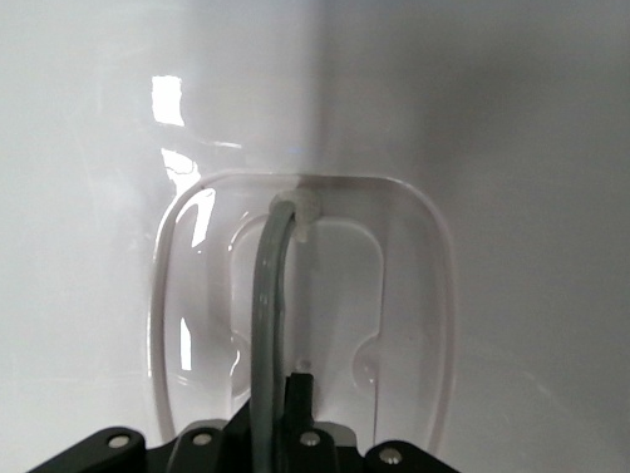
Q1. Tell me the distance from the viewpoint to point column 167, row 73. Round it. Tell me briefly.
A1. The camera is 0.17 m from point column 167, row 73.

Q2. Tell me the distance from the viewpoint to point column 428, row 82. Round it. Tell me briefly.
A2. The camera is 0.17 m from point column 428, row 82.

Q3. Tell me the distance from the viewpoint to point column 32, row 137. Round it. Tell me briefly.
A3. The camera is 0.18 m from point column 32, row 137.

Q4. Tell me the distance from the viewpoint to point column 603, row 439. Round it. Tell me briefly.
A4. The camera is 0.20 m from point column 603, row 439.

